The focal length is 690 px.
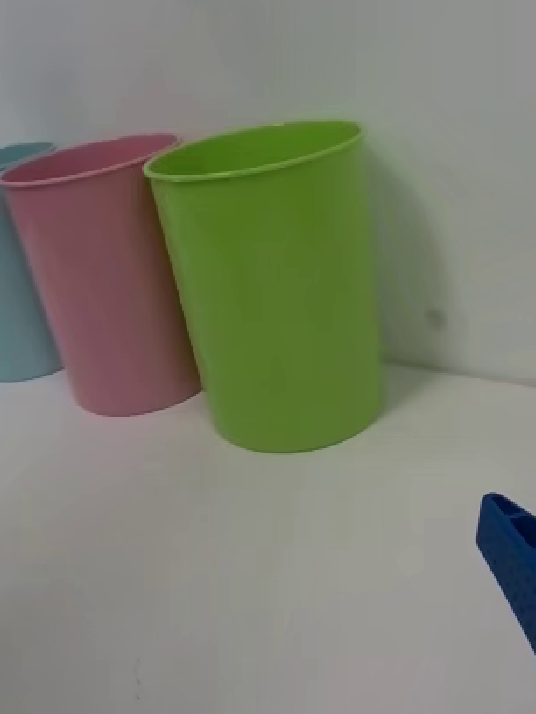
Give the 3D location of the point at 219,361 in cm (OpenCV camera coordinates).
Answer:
(-3.7, 0.3, 52.2)

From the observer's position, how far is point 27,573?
0.459 m

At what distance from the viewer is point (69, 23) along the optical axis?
2.163 feet

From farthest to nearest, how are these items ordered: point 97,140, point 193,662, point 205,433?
point 97,140
point 205,433
point 193,662

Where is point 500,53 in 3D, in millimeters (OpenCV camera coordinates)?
(157, -206, 466)

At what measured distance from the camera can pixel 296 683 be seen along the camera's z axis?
35.9 centimetres

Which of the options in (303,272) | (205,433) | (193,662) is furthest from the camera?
(205,433)

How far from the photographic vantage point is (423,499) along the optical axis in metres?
0.469

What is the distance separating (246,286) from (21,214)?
0.210 metres

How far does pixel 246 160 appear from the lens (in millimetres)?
569

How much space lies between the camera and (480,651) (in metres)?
0.362

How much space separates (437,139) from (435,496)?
26.0 centimetres

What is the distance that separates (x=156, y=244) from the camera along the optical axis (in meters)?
0.561

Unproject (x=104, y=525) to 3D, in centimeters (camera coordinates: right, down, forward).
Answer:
(-11.7, 12.1, 49.1)

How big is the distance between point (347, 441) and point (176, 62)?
37.1 centimetres

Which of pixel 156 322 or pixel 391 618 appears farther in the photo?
pixel 156 322

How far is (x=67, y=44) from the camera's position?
0.673 meters

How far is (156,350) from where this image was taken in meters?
0.599

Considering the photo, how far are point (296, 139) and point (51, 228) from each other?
210 mm

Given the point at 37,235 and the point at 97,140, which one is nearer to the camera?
the point at 37,235

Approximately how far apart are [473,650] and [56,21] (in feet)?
2.156

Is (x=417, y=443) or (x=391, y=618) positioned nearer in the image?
(x=391, y=618)

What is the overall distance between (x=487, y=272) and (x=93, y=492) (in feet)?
1.151
